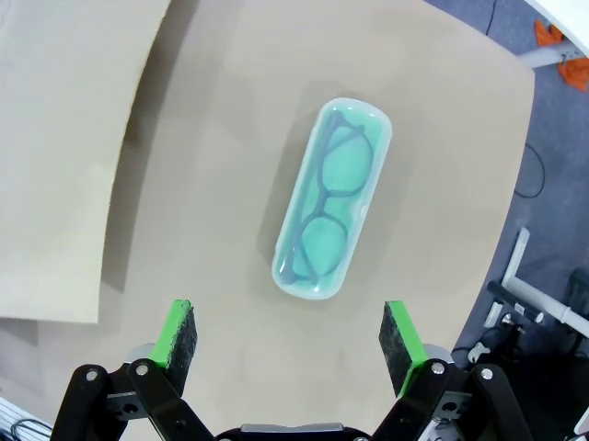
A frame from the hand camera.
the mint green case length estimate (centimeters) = 17.1
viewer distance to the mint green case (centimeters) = 26.6
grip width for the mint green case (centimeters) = 6.3
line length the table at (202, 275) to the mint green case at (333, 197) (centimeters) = 13.7
